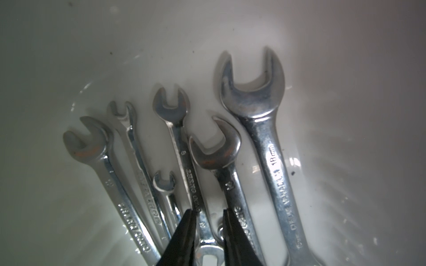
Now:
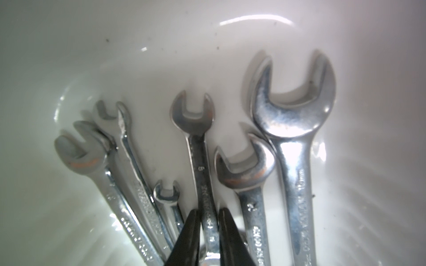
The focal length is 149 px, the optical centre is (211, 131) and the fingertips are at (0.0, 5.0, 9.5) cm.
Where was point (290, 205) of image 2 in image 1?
[270, 183]
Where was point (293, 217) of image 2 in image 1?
[274, 195]
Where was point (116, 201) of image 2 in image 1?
[114, 187]
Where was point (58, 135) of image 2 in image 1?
[66, 130]
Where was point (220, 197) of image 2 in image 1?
[204, 182]
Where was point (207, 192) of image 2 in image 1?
[191, 176]
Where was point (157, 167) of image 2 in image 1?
[152, 157]
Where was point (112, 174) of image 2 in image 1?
[110, 161]
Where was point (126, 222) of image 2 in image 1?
[122, 209]
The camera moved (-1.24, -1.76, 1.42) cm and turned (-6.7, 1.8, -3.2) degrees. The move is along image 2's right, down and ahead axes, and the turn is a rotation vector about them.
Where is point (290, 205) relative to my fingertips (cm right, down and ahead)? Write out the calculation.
Match in image 1: (270, 183)
Lens distortion: small
With the camera's turn undone = (270, 183) rotated by (6.7, -1.8, 3.2) degrees = (260, 167)
Shift in y = 167 − 205 = -38 px
Pixels from centre = 167 − 131 = 36 px
Depth = (focal length × move down − pixels from centre × move ahead) / shift = (149 × (-1.76) − 36 × 1.42) / (-38) = (-262.24 − 51.12) / (-38) = -313.36 / (-38) = 8.2 cm
Right of the camera ≈ 4.4 cm
Down from the camera ≈ 3.9 cm
Offset = (right, down, depth) − fingertips = (4.4, 3.9, 8.2) − (0.0, 5.0, 9.5) = (4.4, -1.1, -1.3) cm
Would the fingertips close on that exact spot? maybe
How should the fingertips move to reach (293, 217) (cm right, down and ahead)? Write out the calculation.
Match in image 1: (274, 195)
Lens distortion: small
With the camera's turn undone = (274, 195) rotated by (6.7, -1.8, 3.2) degrees = (263, 178)
Shift in y = 178 − 217 = -39 px
Pixels from centre = 178 − 131 = 47 px
Depth = (focal length × move down − pixels from centre × move ahead) / shift = (149 × (-1.76) − 47 × 1.42) / (-39) = (-262.24 − 66.74) / (-39) = -328.98 / (-39) = 8.4 cm
Right of the camera ≈ 4.7 cm
Down from the camera ≈ 4.6 cm
Offset = (right, down, depth) − fingertips = (4.7, 4.6, 8.4) − (0.0, 5.0, 9.5) = (4.7, -0.4, -1.1) cm
Would the fingertips close on that exact spot? maybe
